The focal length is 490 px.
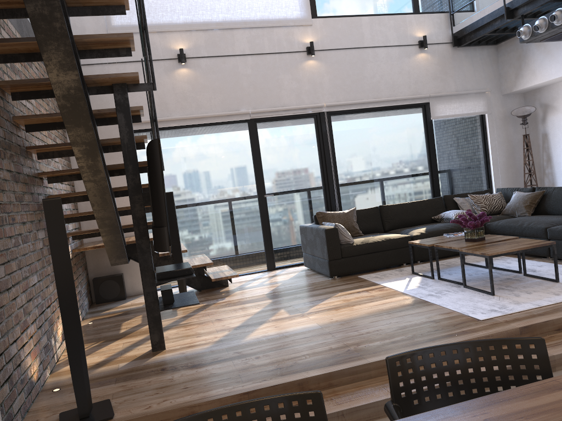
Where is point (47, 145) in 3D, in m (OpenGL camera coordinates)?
(-1.80, 0.56, -3.76)

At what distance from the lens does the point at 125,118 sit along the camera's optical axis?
3559 millimetres

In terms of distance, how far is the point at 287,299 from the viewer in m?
4.81

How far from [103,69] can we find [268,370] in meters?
4.51

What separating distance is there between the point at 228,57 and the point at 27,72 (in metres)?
2.72

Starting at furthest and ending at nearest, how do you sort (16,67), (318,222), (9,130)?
1. (318,222)
2. (16,67)
3. (9,130)

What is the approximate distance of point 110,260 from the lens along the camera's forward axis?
4.99m

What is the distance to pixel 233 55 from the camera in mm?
6298

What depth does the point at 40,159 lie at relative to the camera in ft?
12.9

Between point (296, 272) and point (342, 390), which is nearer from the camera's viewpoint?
point (342, 390)

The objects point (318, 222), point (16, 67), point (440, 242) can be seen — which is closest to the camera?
point (16, 67)

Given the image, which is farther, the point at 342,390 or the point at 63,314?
the point at 342,390

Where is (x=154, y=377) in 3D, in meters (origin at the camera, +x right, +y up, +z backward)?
(-0.81, -1.02, -3.12)

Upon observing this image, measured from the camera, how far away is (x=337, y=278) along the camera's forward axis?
5.48 metres

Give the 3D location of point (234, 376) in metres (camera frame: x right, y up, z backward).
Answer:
(-0.28, -0.97, -2.96)

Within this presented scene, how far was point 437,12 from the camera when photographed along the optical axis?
7.10 metres

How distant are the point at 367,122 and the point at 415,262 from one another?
2.24 m

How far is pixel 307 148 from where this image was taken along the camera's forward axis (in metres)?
6.69

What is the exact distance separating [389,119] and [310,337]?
4.38 meters

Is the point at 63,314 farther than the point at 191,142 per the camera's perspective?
No

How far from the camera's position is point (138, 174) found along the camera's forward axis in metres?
3.59

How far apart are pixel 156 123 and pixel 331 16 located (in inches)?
137

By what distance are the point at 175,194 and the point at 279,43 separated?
2.43m
